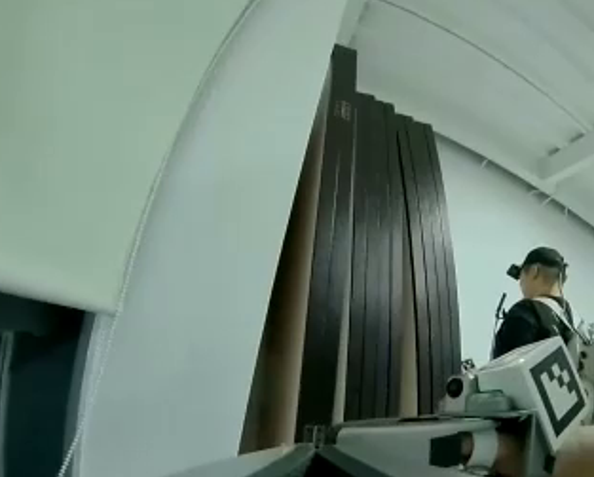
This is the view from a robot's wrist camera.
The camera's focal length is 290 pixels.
depth gap the spot at pixel 388,257 vs the spot at pixel 148,462 (millimeters): 274
farther item, the spot at pixel 564,227 vs the spot at pixel 319,63: spot at pixel 564,227
dist the spot at pixel 564,227 to the spot at pixel 148,462 (millimeters): 3200
